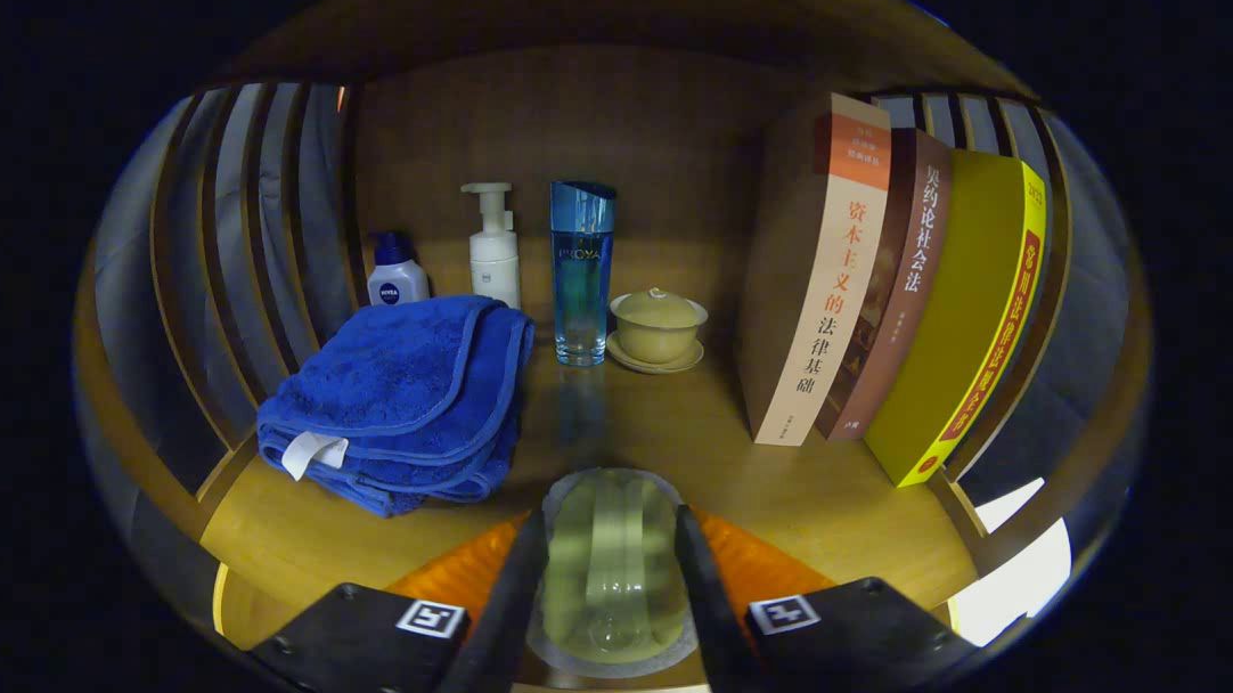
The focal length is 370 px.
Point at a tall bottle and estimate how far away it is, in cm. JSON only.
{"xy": [582, 271], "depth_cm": 32.6}
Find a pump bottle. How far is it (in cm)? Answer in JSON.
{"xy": [493, 246], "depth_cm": 33.1}
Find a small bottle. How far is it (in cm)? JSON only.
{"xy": [397, 277], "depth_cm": 34.5}
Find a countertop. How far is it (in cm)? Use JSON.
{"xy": [687, 434], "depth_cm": 29.2}
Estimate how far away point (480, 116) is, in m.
0.283
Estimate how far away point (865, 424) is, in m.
0.272
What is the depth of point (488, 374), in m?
0.234
